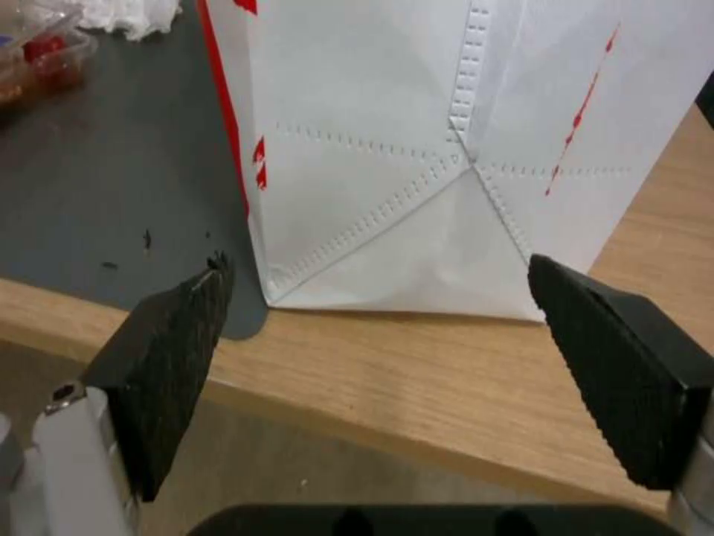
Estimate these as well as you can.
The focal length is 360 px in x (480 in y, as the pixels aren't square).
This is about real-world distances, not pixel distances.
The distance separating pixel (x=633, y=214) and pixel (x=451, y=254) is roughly 22.7 centimeters.
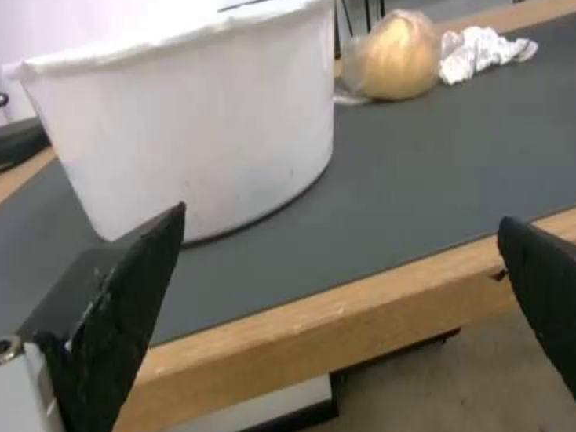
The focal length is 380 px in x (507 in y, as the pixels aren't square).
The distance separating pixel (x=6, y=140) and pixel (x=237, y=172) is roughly 50.6 centimeters.
